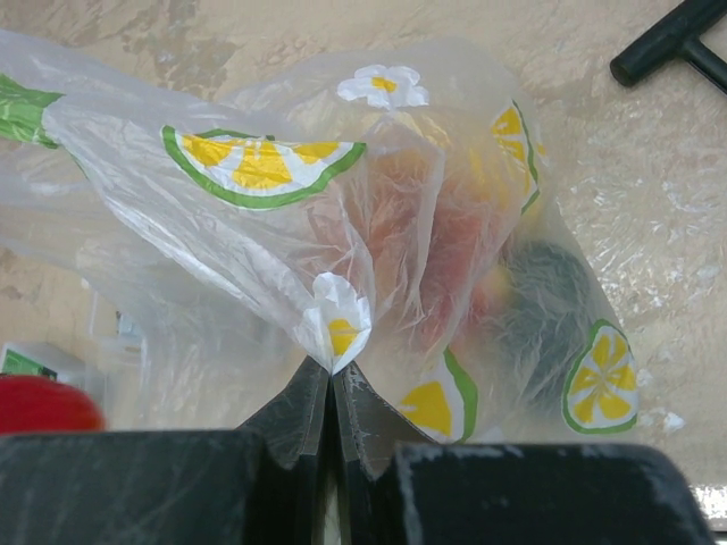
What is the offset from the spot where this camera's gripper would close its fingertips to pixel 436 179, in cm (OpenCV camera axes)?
(3.5, -6.0, 2.5)

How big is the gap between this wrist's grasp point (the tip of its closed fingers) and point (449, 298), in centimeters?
5.2

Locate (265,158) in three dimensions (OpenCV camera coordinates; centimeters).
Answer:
(-2.8, -3.2, 13.7)

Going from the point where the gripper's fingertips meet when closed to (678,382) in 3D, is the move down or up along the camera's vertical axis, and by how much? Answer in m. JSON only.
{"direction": "down", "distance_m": 0.037}

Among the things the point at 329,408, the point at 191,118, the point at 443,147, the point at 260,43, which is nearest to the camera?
the point at 329,408

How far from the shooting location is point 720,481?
11.30 inches

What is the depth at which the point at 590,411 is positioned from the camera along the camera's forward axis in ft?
0.88

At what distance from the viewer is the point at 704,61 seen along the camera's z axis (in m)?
0.31

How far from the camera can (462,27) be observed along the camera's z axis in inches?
15.02

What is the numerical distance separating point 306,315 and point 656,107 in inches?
12.13

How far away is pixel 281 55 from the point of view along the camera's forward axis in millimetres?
442

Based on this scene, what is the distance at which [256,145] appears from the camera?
0.14 meters

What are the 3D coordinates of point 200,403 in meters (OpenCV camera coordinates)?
(-0.137, 0.110, 0.407)

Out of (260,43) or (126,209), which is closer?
(126,209)

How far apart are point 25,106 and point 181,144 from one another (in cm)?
4.8

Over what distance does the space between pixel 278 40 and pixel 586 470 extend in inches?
18.83

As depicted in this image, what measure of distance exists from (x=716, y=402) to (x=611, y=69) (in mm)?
216

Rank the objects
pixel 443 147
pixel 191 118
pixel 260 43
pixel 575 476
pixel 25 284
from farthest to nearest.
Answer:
1. pixel 25 284
2. pixel 260 43
3. pixel 443 147
4. pixel 191 118
5. pixel 575 476

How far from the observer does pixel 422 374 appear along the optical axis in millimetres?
172

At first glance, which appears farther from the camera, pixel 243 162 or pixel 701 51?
pixel 701 51

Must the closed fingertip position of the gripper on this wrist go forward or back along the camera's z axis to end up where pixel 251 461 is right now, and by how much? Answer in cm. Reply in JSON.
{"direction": "back", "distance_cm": 11.3}

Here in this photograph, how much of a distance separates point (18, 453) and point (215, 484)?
0.01 meters

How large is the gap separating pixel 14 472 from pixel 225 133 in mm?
126

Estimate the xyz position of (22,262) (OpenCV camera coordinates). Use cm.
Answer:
(-39.0, -1.1, 54.0)

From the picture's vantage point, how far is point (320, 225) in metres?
0.13

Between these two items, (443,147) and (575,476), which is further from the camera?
(443,147)

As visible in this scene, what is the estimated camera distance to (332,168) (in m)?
0.14
